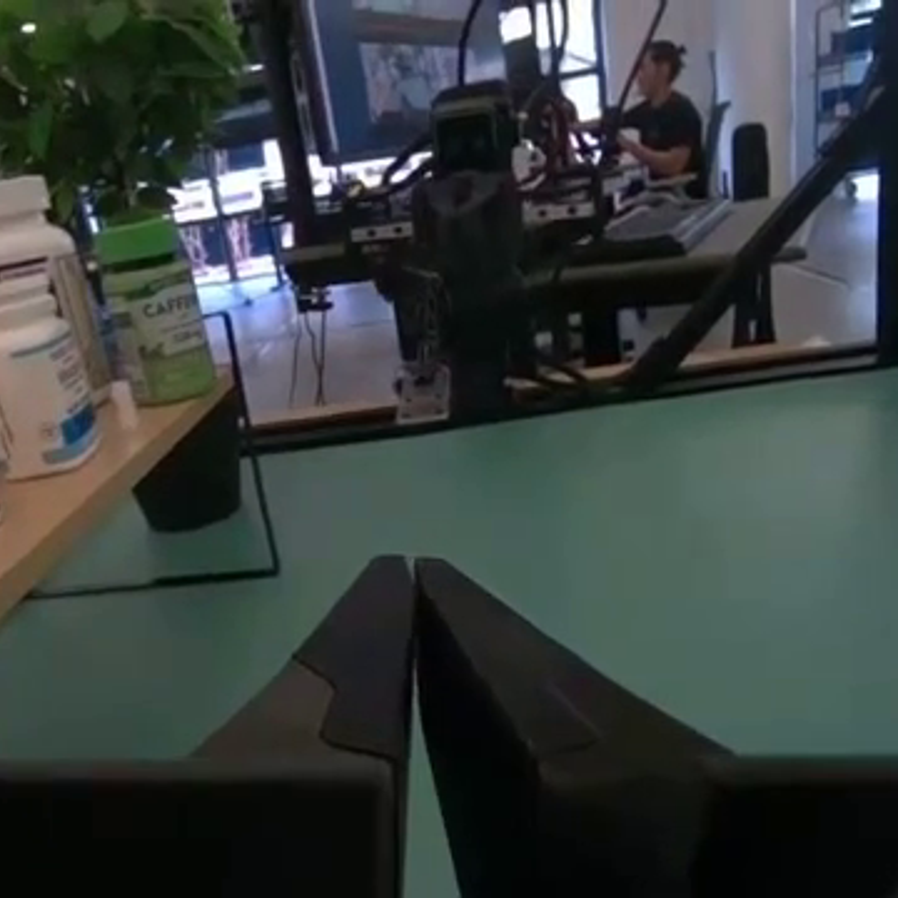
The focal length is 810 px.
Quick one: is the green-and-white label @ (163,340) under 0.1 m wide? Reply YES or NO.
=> YES
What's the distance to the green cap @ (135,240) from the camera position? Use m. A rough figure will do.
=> It's roughly 0.42 m from the lens.
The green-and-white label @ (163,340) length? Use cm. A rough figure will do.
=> That's around 7 cm.
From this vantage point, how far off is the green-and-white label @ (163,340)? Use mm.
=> Approximately 428 mm.
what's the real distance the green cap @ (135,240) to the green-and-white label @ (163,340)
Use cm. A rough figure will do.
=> I get 5 cm.
